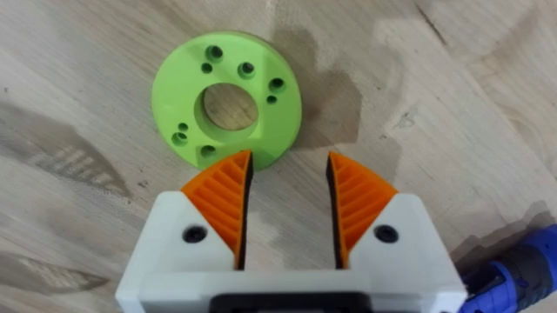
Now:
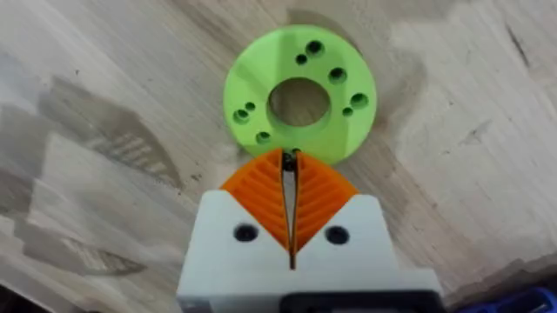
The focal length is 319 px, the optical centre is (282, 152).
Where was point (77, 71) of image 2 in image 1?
[5, 89]
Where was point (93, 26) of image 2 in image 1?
[13, 42]
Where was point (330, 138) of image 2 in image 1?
[260, 133]
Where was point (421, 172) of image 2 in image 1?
[362, 158]
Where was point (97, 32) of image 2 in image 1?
[18, 48]
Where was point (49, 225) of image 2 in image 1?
[3, 247]
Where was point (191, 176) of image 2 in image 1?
[138, 183]
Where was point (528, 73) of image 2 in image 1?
[447, 52]
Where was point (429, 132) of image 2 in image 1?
[363, 118]
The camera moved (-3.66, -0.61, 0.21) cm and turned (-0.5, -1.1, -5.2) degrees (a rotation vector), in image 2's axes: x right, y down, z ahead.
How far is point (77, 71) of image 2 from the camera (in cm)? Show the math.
In image 1: (5, 89)
Lens distortion: small
With the camera's turn undone = (5, 89) rotated by (0.5, 1.1, 5.2) degrees = (22, 63)
Disparity in x = 22 - 77 = -55 px
Pixels from centre = 22 - 282 = -260 px
Depth = (focal length · move right - pixels from centre · move ahead) / disparity = (319 · (-3.66) - (-260) · 0.21) / (-55) = (-1167.54 - (-54.6)) / (-55) = -1112.94 / (-55) = 20.2 cm
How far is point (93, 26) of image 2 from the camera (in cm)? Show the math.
In image 1: (13, 42)
Lens distortion: small
With the camera's turn undone = (13, 42) rotated by (0.5, 1.1, 5.2) degrees = (33, 17)
Disparity in x = 33 - 93 = -60 px
Pixels from centre = 33 - 282 = -249 px
Depth = (focal length · move right - pixels from centre · move ahead) / disparity = (319 · (-3.66) - (-249) · 0.21) / (-60) = (-1167.54 - (-52.29)) / (-60) = -1115.25 / (-60) = 18.6 cm
